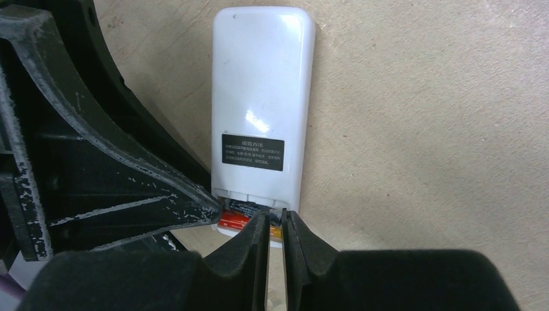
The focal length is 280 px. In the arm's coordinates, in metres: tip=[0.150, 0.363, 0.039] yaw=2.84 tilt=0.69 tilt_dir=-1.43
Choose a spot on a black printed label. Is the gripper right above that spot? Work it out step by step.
Black printed label: pixel (248, 151)
Where the gripper would land: (281, 203)
Gap right in the image ≈ -0.018 m
Gap up in the image ≈ 0.029 m
Image right, in the arm's axes = (cos(yaw), sin(yaw)) = (cos(2.84), sin(2.84)) = (-0.955, 0.297)
Image up, in the arm's axes = (-sin(yaw), cos(yaw)) = (-0.297, -0.955)
Move = gap right · image right + gap up · image up = -0.018 · (-0.955, 0.297) + 0.029 · (-0.297, -0.955) = (0.009, -0.033) m
New position = tip + move = (0.150, 0.363) + (0.009, -0.033) = (0.159, 0.330) m
Distance to move = √(0.009² + (-0.033)²) = 0.034 m
Lined up (within 0.02 m)? 0.034 ≥ 0.02, so no
